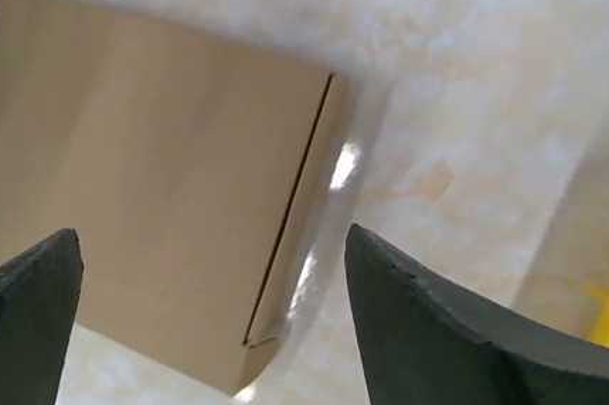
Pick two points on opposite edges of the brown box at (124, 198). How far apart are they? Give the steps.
Real size ≈ 15.9 cm
Opposite edges: (90, 327), (171, 25)
Size in pixels = √((171 − 90)² + (327 − 25)²) = 313 px
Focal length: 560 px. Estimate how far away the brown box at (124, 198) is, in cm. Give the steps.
Depth = focal length × real size ÷ size in pixels = 560 × 15.9 ÷ 313 = 28.4 cm
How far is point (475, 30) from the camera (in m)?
0.26
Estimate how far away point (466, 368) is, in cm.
7.9
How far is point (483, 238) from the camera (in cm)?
25.4
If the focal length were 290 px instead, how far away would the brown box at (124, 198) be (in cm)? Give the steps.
Depth = focal length × real size ÷ size in pixels = 290 × 15.9 ÷ 313 = 14.7 cm
